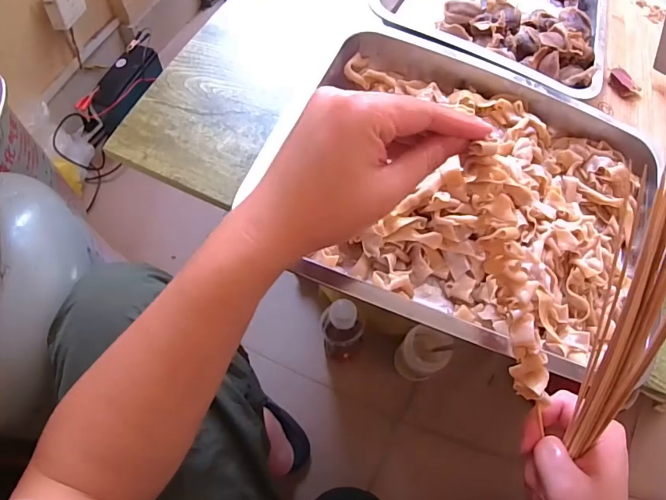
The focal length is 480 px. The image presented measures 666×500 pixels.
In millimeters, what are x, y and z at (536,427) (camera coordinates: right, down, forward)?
(136, 120, 285)

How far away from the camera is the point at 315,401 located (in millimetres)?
850

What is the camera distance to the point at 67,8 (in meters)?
0.792

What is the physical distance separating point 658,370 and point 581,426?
168 millimetres

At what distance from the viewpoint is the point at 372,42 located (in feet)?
1.427

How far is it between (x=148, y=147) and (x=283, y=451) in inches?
21.59

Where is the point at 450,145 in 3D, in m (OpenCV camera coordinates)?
(0.070, -0.061, 0.274)

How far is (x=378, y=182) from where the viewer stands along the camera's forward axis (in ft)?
0.838

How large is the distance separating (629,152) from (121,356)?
0.475m

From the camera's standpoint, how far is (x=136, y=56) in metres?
0.964

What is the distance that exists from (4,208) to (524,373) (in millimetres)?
496

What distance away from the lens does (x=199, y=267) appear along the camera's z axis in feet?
0.860

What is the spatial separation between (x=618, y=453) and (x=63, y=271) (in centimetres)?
51.8

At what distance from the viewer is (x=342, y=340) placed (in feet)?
2.432

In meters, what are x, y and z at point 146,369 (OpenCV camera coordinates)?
(-0.109, 0.071, 0.261)

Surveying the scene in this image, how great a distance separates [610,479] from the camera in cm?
24.1

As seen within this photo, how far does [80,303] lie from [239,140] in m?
0.204

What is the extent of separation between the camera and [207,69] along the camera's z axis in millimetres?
462
